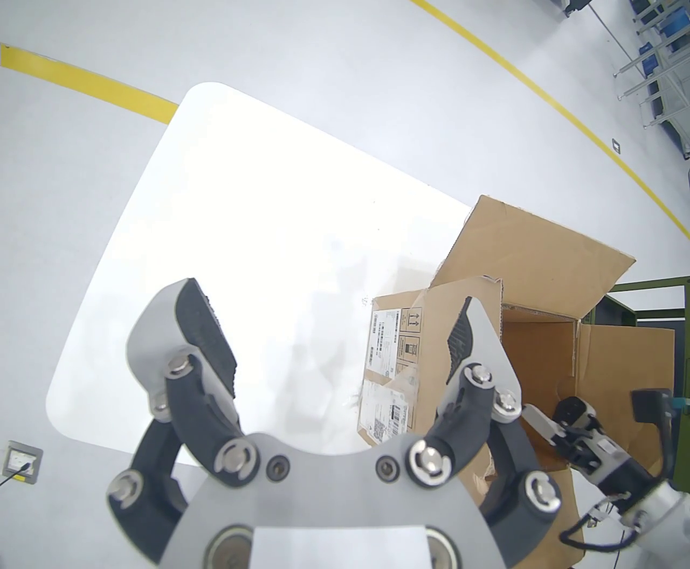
Depth to the white rounded-corner table near 241,216, please.
A. 41.7 cm B. 68.5 cm
Answer: A
Tell me the distance from the viewpoint to point 112,396.
A. 13.2 cm B. 33.6 cm C. 21.1 cm D. 53.5 cm
Answer: B
how far away is point 580,363 from the white rounded-corner table near 241,216
A. 116.3 cm B. 60.8 cm
Answer: B
Estimate how far from the lens point 580,363 is.
A. 39.8 cm B. 84.7 cm
Answer: A
From where this photo was taken, how far away is point 163,234?
A. 21.2 cm B. 37.8 cm
Answer: B
Roughly how far is point 594,290 from point 336,306 in the actual scene?
A. 18.6 cm B. 40.5 cm
Answer: B
